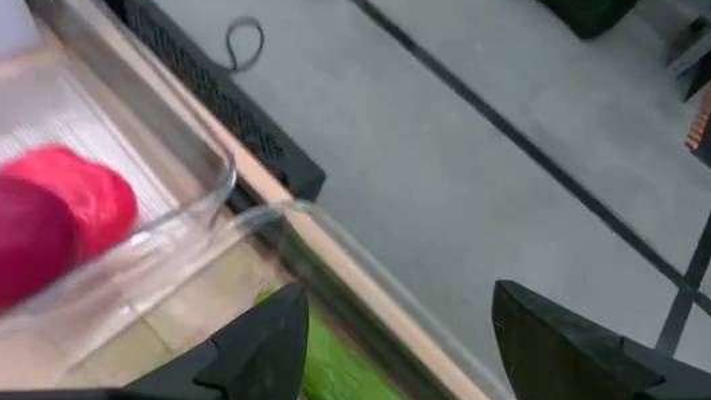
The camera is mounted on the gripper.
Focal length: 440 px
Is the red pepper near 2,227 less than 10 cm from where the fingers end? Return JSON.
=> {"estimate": false}
